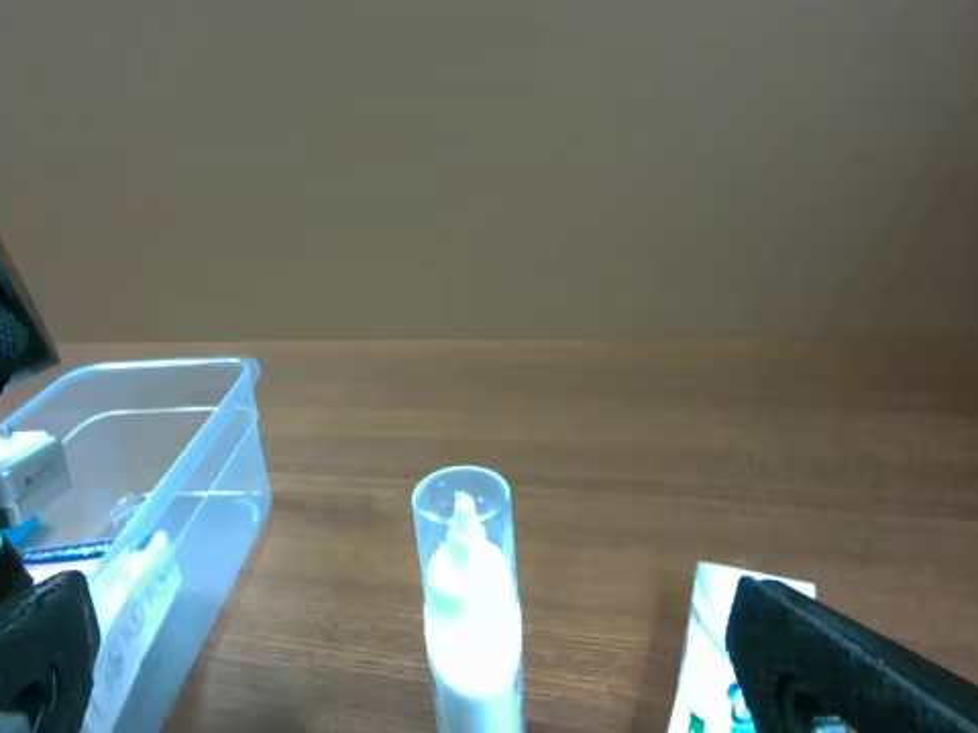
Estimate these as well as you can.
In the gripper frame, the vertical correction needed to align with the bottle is 8.3 centimeters down.
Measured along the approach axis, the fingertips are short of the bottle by 7.2 centimeters.
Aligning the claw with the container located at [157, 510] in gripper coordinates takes 12.0 centimeters left and 10.6 centimeters down.
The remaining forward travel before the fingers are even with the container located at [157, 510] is 16.2 centimeters.
